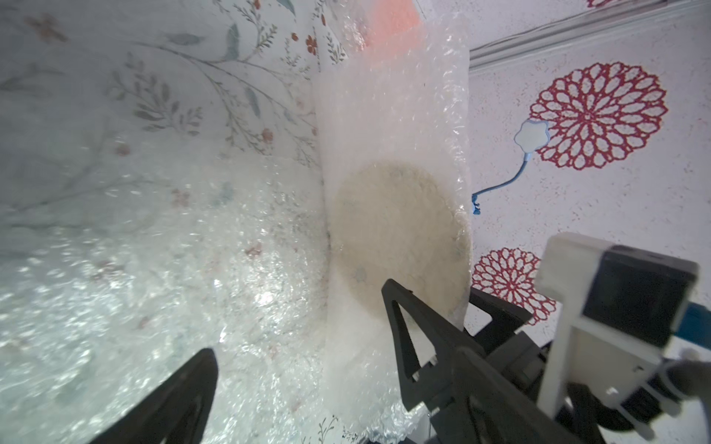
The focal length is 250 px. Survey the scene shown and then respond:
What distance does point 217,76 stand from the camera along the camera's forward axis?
17.3 cm

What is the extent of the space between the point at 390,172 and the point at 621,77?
62.2 centimetres

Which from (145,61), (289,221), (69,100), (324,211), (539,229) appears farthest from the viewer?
(539,229)

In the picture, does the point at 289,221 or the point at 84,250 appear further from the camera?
the point at 289,221

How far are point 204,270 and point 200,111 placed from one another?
10.1 centimetres

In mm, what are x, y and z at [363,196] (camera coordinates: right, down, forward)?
(20, -21, 235)

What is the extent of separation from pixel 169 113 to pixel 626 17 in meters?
0.759

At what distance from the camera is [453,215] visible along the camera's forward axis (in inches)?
7.35

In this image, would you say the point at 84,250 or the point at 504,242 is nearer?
the point at 84,250

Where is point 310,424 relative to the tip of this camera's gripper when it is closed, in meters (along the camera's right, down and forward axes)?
(-0.034, 0.159, 0.175)

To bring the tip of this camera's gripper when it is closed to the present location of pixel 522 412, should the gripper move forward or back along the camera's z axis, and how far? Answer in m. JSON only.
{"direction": "back", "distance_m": 0.025}

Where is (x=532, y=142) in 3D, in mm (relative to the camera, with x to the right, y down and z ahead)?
(420, -160, 544)

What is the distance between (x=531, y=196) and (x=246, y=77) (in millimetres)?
649

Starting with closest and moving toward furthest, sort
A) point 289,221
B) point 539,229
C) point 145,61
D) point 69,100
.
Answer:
1. point 69,100
2. point 145,61
3. point 289,221
4. point 539,229

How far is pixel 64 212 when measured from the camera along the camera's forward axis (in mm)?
120

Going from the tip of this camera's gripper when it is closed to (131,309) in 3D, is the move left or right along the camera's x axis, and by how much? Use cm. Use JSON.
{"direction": "left", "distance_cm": 12.0}

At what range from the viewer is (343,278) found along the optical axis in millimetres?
267

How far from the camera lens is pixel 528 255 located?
0.579 m

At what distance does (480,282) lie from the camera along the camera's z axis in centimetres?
63.3

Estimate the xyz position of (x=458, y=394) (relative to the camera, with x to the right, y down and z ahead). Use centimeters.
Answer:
(4.5, 6.3, 9.6)

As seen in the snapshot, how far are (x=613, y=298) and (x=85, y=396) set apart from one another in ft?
0.830

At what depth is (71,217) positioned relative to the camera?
12.2 centimetres

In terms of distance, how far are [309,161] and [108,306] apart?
175mm

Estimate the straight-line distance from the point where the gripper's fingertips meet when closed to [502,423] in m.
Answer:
0.054

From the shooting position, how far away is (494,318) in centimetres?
18.7

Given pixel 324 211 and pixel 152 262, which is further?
pixel 324 211

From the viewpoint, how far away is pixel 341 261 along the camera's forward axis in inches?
10.51
